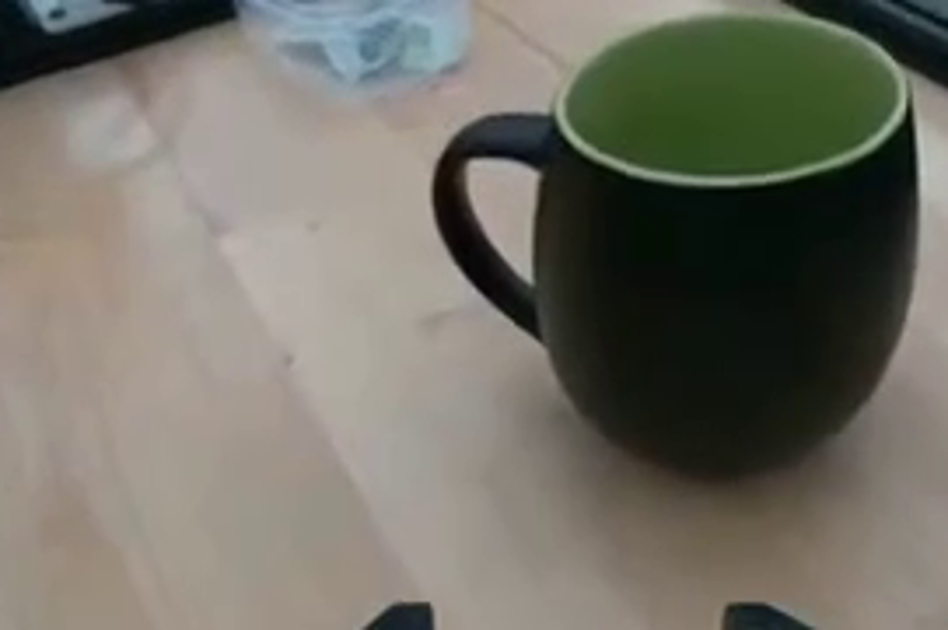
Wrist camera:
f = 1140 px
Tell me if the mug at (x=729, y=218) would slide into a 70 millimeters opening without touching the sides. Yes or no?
No.
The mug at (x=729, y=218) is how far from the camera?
10.0 inches.
